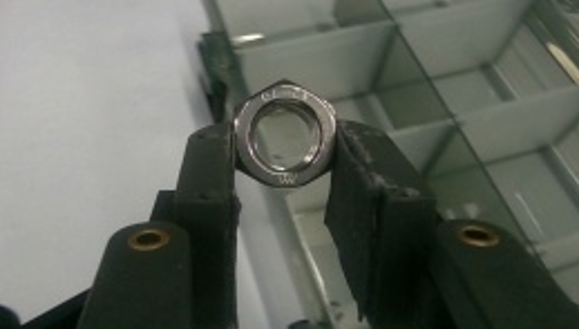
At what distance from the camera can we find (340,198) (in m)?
0.091

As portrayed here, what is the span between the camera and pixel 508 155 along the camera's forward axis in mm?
207

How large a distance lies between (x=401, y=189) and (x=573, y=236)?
0.099m

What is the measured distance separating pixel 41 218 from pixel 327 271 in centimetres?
11.0

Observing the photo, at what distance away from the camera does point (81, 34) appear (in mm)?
230

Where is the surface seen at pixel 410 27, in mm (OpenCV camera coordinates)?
(47, -53, 195)

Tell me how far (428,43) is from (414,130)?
62mm

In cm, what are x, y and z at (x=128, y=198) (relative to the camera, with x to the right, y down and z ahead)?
(-6.3, 1.3, 18.6)

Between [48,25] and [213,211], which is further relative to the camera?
[48,25]

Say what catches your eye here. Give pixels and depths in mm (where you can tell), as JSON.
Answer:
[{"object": "open compartment box", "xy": [492, 79], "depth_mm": 232}, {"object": "steel nut", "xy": [287, 135]}]

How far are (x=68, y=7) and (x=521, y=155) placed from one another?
0.224 m

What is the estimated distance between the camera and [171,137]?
0.203m

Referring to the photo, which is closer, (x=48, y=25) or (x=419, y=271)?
(x=419, y=271)

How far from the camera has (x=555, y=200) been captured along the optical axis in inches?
7.91

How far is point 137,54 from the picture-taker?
0.742ft

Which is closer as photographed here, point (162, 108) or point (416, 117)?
point (416, 117)

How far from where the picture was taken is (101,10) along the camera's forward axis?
0.789ft

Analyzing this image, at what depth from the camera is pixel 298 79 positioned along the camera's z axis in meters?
0.197
